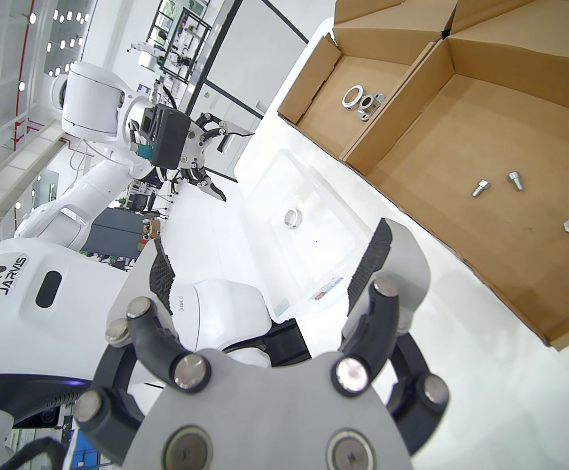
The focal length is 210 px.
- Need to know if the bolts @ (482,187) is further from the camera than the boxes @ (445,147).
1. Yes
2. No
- 2.
